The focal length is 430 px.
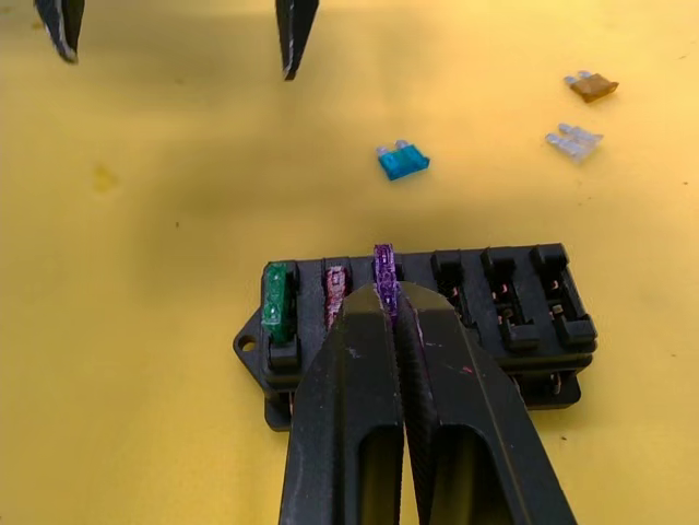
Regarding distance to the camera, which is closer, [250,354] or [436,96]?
[250,354]

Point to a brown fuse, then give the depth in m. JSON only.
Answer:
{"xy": [592, 86], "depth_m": 0.205}

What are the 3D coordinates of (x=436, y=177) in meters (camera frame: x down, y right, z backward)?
(-0.033, 0.035, -0.176)

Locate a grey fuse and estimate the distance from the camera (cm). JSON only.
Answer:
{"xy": [573, 139], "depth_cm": 18.9}

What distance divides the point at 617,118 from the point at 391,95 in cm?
10.7

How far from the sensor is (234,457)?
11.8 cm

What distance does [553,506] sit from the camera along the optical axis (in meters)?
0.053

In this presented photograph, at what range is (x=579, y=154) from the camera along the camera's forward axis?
0.605 ft

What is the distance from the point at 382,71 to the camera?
0.680 ft

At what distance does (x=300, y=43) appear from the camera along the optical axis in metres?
0.134

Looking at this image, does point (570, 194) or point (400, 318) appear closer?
point (400, 318)

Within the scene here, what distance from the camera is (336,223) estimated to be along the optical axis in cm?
16.2

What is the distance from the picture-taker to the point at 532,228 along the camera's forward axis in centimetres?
16.5

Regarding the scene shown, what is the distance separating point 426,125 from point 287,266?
0.103 m

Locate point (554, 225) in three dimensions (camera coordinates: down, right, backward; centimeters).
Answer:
(-1.3, 7.9, -16.6)

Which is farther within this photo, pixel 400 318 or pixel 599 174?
pixel 599 174

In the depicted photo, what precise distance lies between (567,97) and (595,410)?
0.148 meters

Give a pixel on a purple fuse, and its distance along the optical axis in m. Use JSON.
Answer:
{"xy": [382, 266], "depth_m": 0.111}

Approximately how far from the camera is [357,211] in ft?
0.542

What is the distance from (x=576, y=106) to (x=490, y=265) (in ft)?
0.401

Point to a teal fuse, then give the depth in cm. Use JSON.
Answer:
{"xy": [403, 161], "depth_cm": 17.5}
